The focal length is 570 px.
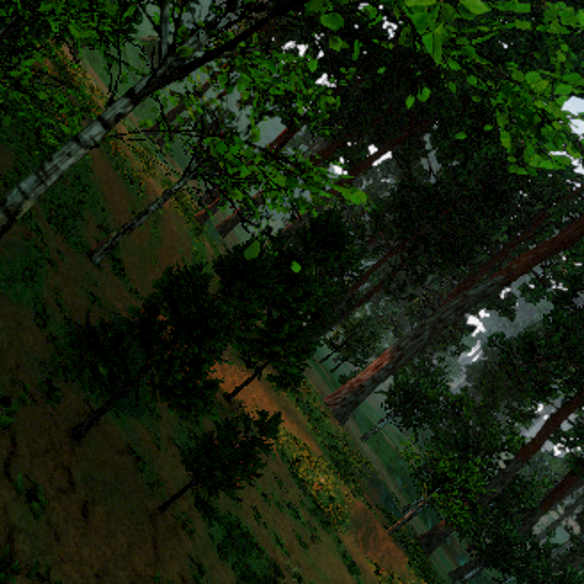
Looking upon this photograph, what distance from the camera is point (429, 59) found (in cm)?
3626

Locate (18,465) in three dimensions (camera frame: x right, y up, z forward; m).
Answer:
(-5.25, -3.27, 10.76)

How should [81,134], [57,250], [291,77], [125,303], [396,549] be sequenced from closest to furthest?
[81,134], [291,77], [57,250], [125,303], [396,549]

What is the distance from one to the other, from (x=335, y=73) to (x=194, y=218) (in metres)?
13.4

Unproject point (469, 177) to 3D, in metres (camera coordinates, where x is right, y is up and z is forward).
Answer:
(12.46, 8.70, 43.54)

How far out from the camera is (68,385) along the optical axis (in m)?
14.5

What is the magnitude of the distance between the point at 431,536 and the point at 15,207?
33.0 m

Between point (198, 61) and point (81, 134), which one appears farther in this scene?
point (81, 134)

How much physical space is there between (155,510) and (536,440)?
1090 inches

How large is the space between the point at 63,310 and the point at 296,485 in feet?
46.5

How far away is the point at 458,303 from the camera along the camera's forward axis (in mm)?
39279

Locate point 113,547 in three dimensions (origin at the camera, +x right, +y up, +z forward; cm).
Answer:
(-369, -504, 1194)

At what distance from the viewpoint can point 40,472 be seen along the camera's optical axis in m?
11.3

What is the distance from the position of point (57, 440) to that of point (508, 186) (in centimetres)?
4327

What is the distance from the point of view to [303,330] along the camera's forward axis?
2551 cm

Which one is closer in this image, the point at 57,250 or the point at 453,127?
the point at 57,250

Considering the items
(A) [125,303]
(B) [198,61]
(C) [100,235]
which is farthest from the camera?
(C) [100,235]

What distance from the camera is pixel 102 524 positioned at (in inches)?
477

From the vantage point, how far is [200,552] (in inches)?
588

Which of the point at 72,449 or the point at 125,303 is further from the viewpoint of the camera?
the point at 125,303

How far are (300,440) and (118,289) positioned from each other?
12805 mm

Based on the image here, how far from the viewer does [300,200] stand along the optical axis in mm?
22351

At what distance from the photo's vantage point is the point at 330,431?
3535 centimetres
